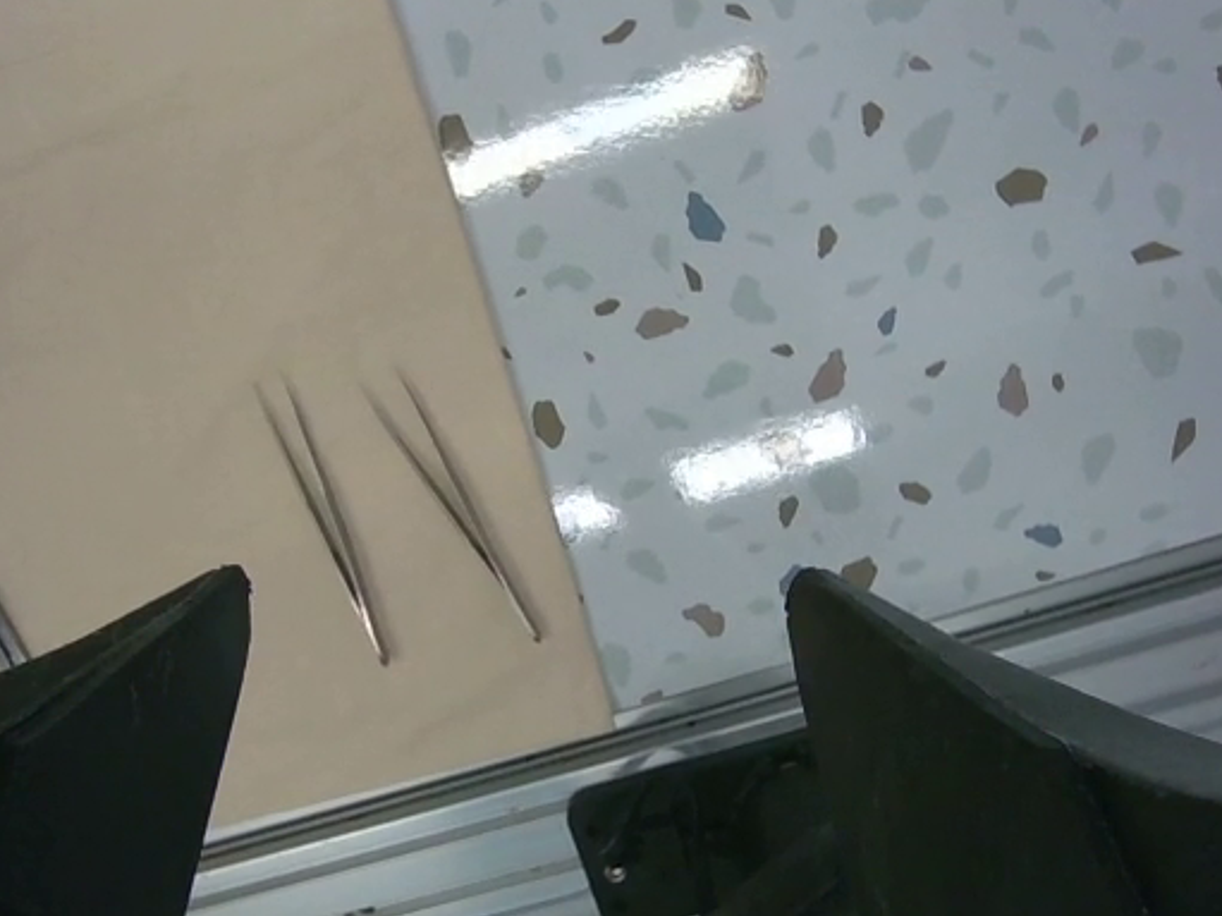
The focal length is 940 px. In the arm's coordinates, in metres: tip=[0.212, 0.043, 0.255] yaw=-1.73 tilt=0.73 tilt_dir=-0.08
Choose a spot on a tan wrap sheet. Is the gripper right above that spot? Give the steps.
Tan wrap sheet: pixel (115, 178)
Where the gripper would land: (567, 434)
Gap right in the image ≈ -0.182 m
Gap up in the image ≈ 0.104 m
Image right, in the arm's axes = (cos(yaw), sin(yaw)) = (cos(-1.73), sin(-1.73)) = (-0.159, -0.987)
Image up, in the arm's axes = (-sin(yaw), cos(yaw)) = (0.987, -0.159)
Move = gap right · image right + gap up · image up = -0.182 · (-0.159, -0.987) + 0.104 · (0.987, -0.159) = (0.132, 0.163) m
New position = tip + move = (0.212, 0.043) + (0.132, 0.163) = (0.344, 0.206) m
Distance to move = √(0.132² + 0.163²) = 0.210 m
Lined up (within 0.02 m)? 0.210 ≥ 0.02, so no
